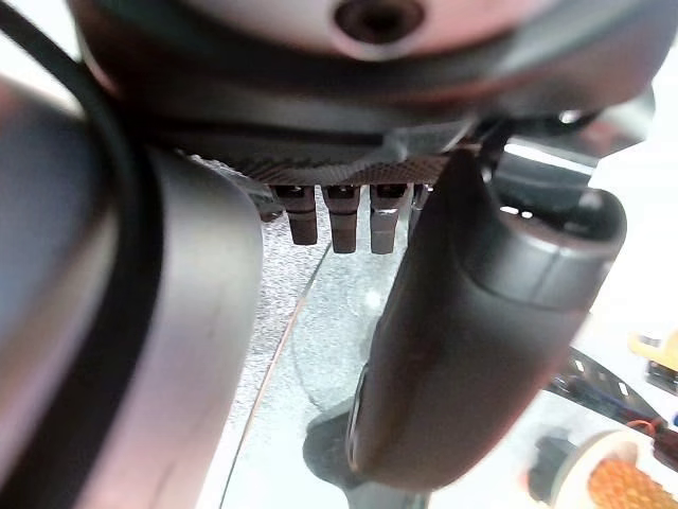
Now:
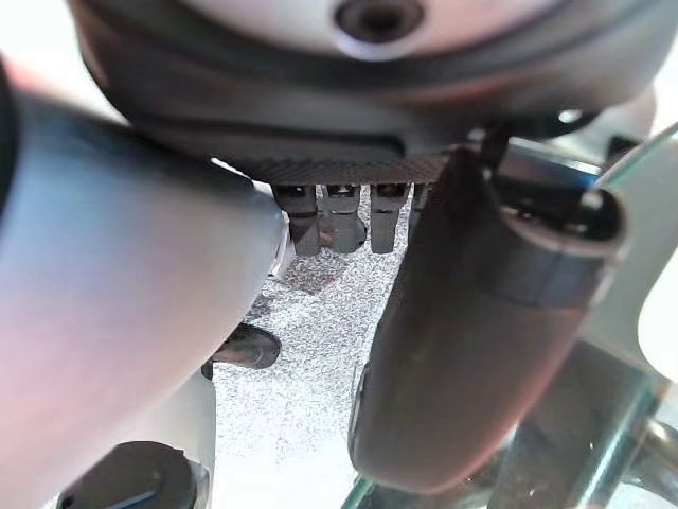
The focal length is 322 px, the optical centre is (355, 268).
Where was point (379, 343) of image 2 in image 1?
on the gripper
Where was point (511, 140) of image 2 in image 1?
on the gripper
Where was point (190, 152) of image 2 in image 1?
on the gripper
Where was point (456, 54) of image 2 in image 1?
on the gripper
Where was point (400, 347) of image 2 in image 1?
on the gripper
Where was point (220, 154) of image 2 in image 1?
on the gripper
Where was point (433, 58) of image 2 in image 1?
on the gripper
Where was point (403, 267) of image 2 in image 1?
on the gripper
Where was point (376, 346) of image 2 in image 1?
on the gripper
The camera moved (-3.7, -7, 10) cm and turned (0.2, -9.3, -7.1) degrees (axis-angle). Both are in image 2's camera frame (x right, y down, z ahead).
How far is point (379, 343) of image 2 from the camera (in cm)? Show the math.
In image 1: it moves with the camera, so can't triangulate
Depth by eye ≈ 8.4 cm
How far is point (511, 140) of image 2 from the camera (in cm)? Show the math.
In image 1: it moves with the camera, so can't triangulate
Depth by eye ≈ 5.4 cm
